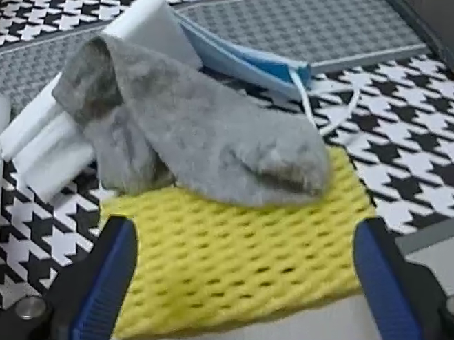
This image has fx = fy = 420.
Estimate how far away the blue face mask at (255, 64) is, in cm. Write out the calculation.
Physical size ≈ 7.0 cm
Edges: (188, 38), (308, 86)
Size in the image = √((308 - 188)² + (86 - 38)²) = 129 px
Depth = focal length × physical size / size in the image = 420 × 7.0 / 129 = 22.8 cm
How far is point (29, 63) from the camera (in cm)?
29.2
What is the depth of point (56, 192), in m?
0.19
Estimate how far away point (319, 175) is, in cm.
16.2
